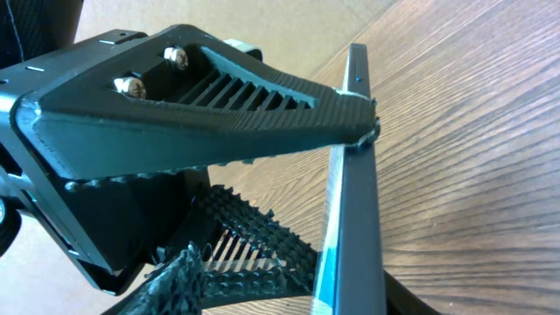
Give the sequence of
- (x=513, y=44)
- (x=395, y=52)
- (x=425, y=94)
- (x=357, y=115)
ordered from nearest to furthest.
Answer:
(x=357, y=115) < (x=513, y=44) < (x=425, y=94) < (x=395, y=52)

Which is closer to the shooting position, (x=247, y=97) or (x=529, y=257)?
(x=247, y=97)

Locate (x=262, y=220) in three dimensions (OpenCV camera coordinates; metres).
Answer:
(-0.007, 0.033, 0.146)

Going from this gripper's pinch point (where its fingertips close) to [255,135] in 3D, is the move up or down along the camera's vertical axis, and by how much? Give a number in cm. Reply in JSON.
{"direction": "up", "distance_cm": 4.0}

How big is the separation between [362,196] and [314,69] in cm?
54.4

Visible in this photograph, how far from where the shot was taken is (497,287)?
0.565ft

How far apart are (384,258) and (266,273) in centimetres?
16.4

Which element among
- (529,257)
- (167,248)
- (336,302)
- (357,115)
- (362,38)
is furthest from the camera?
(362,38)

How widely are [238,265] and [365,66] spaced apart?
9.8 centimetres

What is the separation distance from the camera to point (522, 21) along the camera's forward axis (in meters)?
0.236

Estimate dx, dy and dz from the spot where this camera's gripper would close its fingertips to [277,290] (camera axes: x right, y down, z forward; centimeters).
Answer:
(0.0, 2.1, 2.3)

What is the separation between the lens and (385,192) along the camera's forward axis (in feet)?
0.915

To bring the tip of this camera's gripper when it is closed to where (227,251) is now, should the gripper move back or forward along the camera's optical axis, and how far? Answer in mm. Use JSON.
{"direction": "forward", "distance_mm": 39}

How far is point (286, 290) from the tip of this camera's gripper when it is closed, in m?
0.032

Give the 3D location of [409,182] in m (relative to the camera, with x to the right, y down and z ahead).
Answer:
(0.122, 0.024, 0.259)

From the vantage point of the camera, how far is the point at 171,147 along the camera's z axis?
0.211ft

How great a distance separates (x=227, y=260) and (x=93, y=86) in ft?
0.304

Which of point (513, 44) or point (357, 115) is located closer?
point (357, 115)

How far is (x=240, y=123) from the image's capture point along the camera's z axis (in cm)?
6.5

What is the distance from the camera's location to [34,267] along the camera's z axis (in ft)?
2.142

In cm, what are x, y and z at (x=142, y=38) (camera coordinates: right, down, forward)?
(-4.2, -3.6, 8.7)

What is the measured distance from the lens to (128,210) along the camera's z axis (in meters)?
0.102

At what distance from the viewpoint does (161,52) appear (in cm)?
8.2

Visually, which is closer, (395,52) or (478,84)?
(478,84)

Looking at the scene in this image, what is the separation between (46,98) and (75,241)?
0.055 metres

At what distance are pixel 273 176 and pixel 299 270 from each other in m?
0.387

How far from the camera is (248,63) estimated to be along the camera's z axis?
0.294 ft
